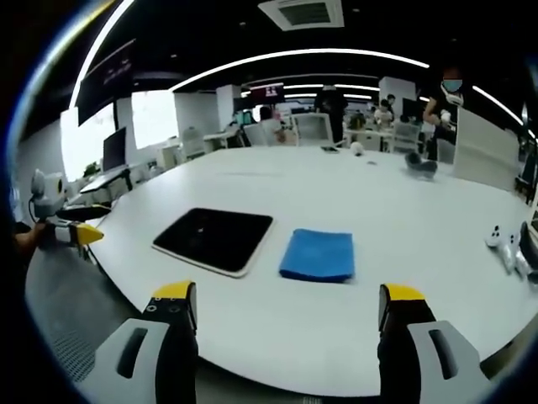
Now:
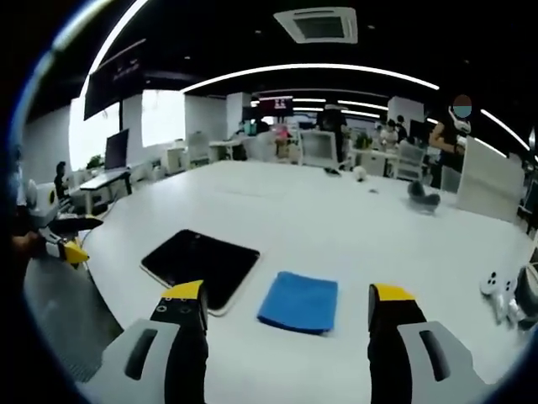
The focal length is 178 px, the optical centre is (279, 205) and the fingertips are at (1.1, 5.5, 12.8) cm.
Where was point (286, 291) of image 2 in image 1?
[304, 246]
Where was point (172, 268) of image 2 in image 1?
[186, 242]
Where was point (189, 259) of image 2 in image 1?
[202, 233]
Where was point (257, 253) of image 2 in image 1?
[270, 218]
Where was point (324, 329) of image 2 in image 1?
[346, 275]
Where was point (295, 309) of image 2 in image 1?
[315, 260]
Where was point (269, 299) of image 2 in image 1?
[289, 254]
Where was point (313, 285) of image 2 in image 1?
[329, 238]
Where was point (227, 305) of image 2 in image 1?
[246, 266]
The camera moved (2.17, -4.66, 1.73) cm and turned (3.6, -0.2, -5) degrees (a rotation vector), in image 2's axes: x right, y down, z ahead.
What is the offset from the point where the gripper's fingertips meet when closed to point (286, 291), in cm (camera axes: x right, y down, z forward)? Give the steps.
Same point in image 1: (304, 246)
Lens distortion: too large to triangulate
Depth ≈ 24.3 cm
Right of the camera ≈ 1.1 cm
Down from the camera ≈ 12.8 cm
Offset = (right, down, depth) − fingertips = (1.1, 12.8, 24.3) − (1.1, 5.5, 12.8) = (0.0, 7.3, 11.5) cm
Is that point where the fingertips would close? no
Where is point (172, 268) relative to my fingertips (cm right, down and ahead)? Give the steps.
Same point in image 1: (186, 242)
Lens distortion: too large to triangulate
Depth ≈ 28.0 cm
Right of the camera ≈ -20.2 cm
Down from the camera ≈ 11.9 cm
Offset = (right, down, depth) − fingertips = (-20.2, 11.9, 28.0) − (1.1, 5.5, 12.8) = (-21.3, 6.4, 15.2) cm
Is that point where the fingertips would close? no
